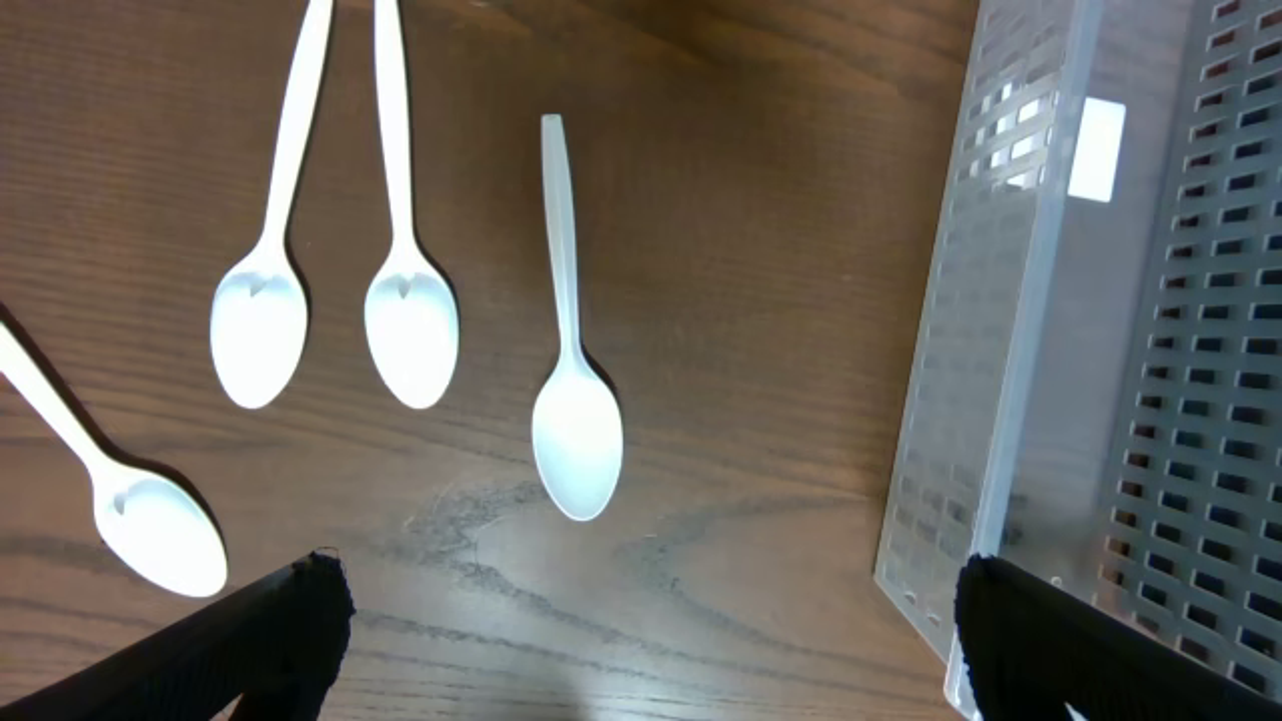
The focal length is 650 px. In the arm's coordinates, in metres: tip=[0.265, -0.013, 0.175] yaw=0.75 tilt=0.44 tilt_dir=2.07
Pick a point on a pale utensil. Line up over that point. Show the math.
Pale utensil: pixel (575, 431)
Going straight down, the gripper lands at: (594, 426)
Gap right in the picture ~ -0.008 m
Gap up in the picture ~ -0.002 m
Picture right, in the arm's axes = (cos(yaw), sin(yaw)) = (cos(0.75), sin(0.75)) = (0.732, 0.682)
Picture up, in the arm's axes = (-sin(yaw), cos(yaw)) = (-0.682, 0.732)
Move = gap right * picture right + gap up * picture up = -0.008 * (0.732, 0.682) + (-0.002) * (-0.682, 0.732) = (-0.004, -0.007) m
Target = tip + move = (0.265, -0.013) + (-0.004, -0.007) = (0.261, -0.020) m
Length of the move = sqrt((-0.004)**2 + (-0.007)**2) = 0.008 m
Lined up to begin with (within 0.02 m)? 0.008 < 0.02, so yes
